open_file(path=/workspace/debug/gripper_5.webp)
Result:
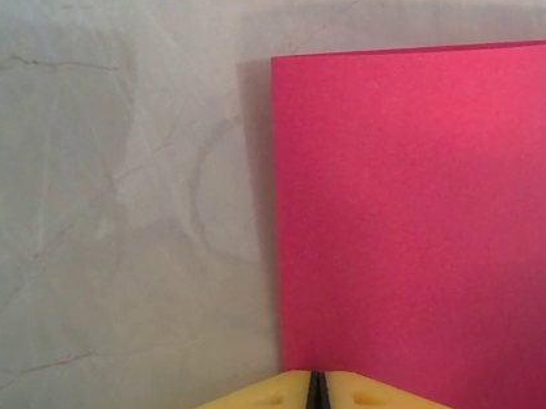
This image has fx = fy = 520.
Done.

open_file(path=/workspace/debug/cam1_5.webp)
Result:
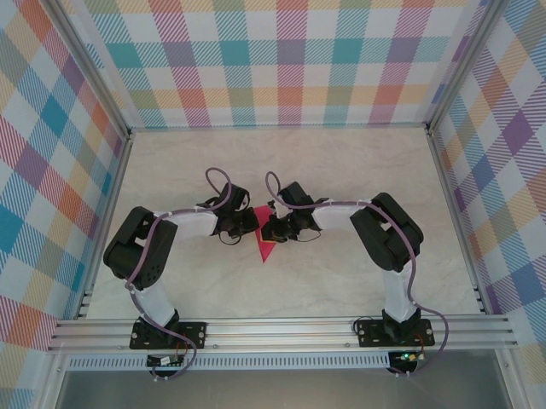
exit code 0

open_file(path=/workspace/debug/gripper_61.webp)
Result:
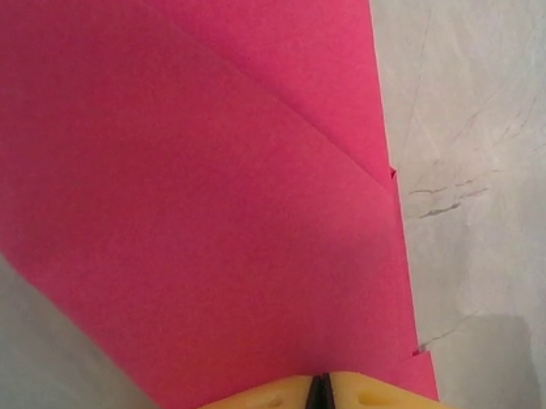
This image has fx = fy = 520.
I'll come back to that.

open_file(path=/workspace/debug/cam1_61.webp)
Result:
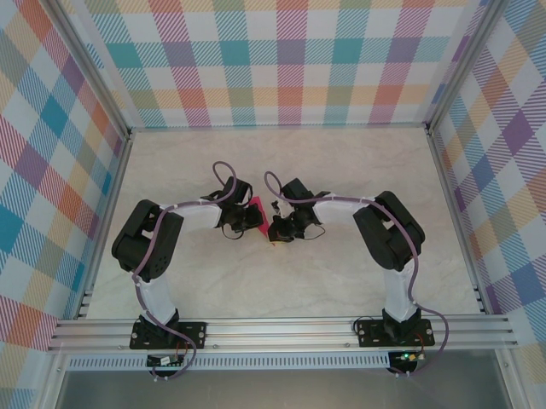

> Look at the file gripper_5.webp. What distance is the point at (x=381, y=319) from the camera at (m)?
0.099 meters
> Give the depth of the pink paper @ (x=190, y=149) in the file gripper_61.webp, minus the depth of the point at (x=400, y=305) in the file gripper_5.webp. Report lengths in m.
-0.023 meters
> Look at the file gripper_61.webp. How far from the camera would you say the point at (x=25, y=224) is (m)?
0.069 meters
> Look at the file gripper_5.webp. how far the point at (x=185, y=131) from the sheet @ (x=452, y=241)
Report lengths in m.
0.059 meters
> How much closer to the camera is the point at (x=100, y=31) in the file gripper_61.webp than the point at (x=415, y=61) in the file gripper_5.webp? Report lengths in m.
0.021 meters
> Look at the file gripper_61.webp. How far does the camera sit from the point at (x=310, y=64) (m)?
0.082 meters
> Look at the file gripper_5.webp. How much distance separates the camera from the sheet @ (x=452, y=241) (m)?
0.103 meters
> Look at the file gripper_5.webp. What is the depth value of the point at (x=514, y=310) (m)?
0.115 meters
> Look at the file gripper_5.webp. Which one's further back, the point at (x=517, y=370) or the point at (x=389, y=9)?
the point at (x=517, y=370)
